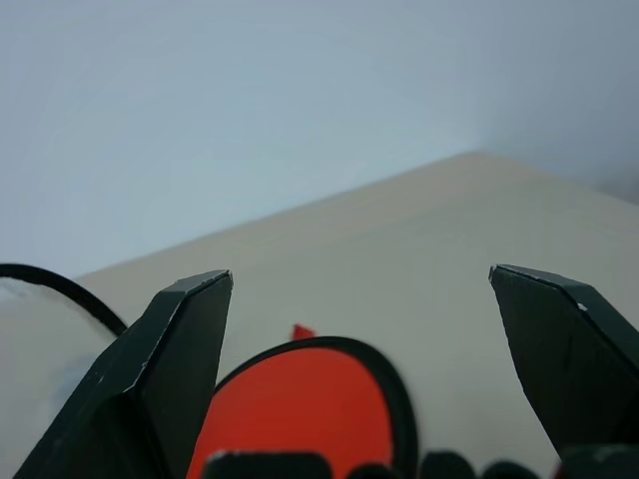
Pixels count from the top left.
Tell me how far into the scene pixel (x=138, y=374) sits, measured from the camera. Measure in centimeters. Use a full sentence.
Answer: From where the picture was taken, pixel (x=138, y=374) is about 6 cm away.
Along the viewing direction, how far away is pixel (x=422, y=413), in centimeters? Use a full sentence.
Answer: From the lens, pixel (x=422, y=413) is about 25 cm away.
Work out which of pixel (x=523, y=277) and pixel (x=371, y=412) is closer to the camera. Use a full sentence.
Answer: Of pixel (x=371, y=412) and pixel (x=523, y=277), the one nearer the lens is pixel (x=523, y=277).
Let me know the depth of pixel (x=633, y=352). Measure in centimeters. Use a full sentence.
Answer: Looking through the camera, pixel (x=633, y=352) is about 6 cm away.
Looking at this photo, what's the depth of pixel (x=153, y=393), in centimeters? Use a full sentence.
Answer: The z-distance from the camera to pixel (x=153, y=393) is 6 cm.
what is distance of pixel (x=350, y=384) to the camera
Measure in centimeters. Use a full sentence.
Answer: The distance between the lens and pixel (x=350, y=384) is 26 cm.
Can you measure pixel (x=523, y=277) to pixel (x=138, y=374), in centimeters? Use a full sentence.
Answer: A straight line from pixel (x=523, y=277) to pixel (x=138, y=374) would be 8 cm long.
